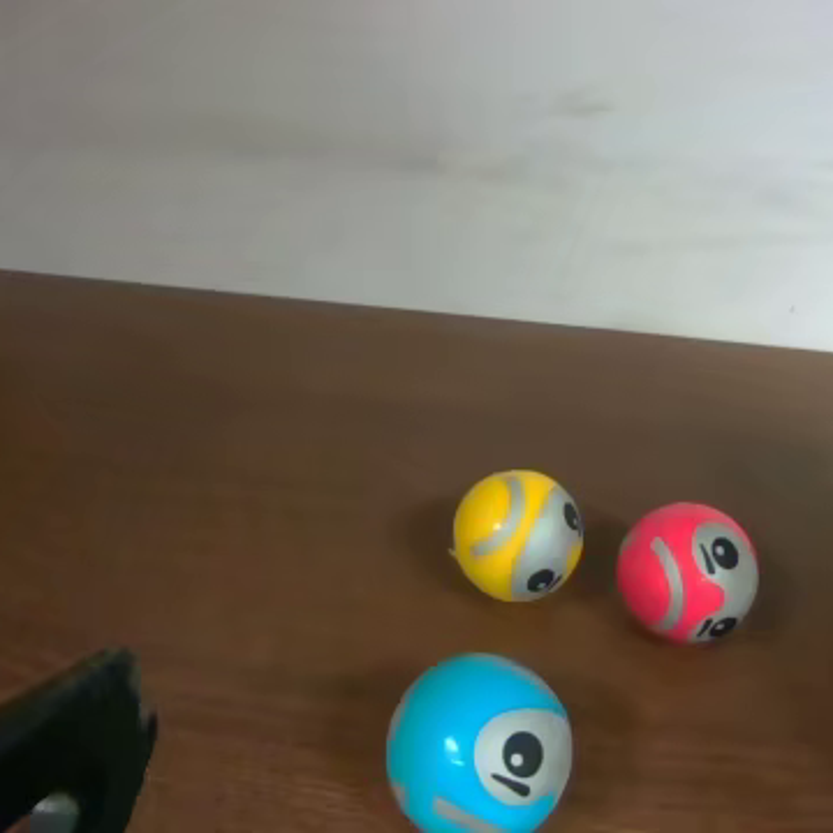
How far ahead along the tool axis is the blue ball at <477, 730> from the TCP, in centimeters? 8.7 centimeters.
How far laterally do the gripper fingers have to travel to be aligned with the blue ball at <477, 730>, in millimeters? 10 millimeters to the left.
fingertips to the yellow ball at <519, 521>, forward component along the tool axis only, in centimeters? 19.8 centimeters.
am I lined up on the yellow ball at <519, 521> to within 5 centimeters No.
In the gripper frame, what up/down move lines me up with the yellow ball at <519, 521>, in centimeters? 10.9 centimeters down.
